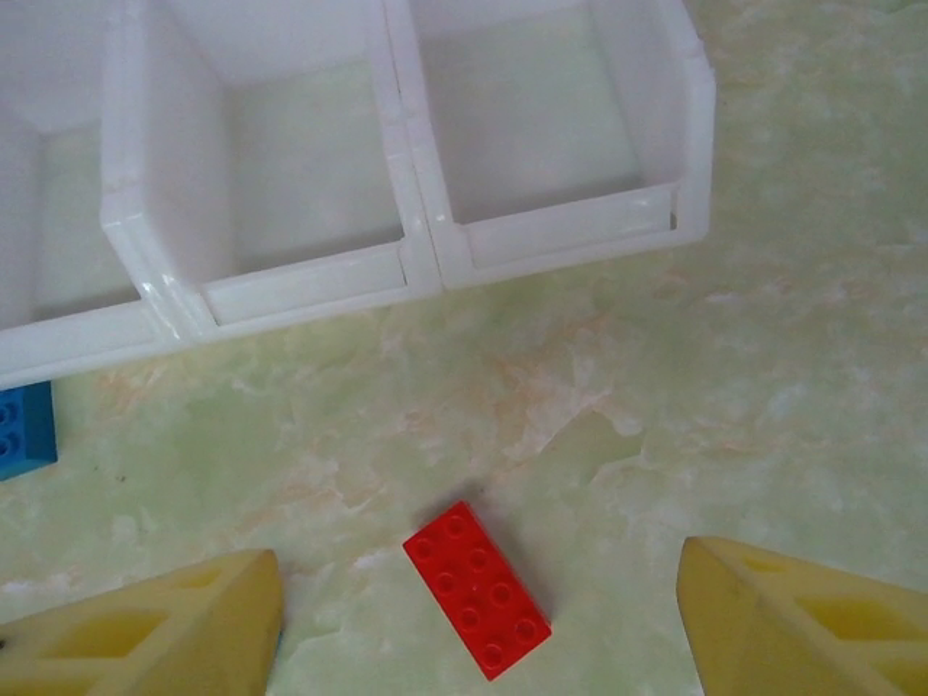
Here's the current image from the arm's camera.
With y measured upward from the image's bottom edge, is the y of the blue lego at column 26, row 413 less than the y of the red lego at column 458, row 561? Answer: No.
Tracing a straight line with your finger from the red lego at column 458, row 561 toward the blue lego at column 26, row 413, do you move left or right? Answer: Left.
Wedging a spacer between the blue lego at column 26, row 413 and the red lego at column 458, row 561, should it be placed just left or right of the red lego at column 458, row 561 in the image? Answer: Left.
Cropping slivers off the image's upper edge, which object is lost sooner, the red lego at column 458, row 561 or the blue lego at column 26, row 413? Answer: The blue lego.
